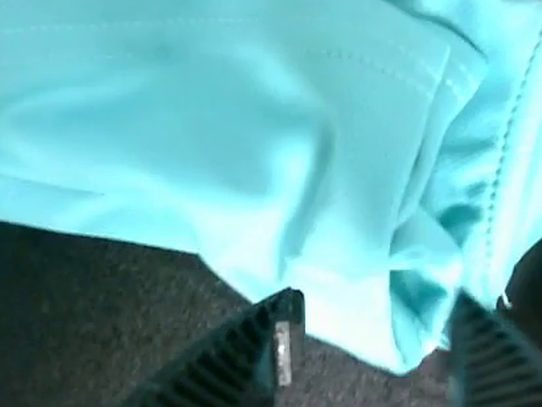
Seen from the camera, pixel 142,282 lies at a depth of 194 mm.
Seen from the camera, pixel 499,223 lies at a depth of 149 mm.
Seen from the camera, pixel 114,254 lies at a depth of 193 mm.
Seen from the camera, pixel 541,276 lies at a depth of 187 mm.
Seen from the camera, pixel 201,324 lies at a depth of 197 mm.
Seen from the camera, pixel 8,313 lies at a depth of 202 mm.
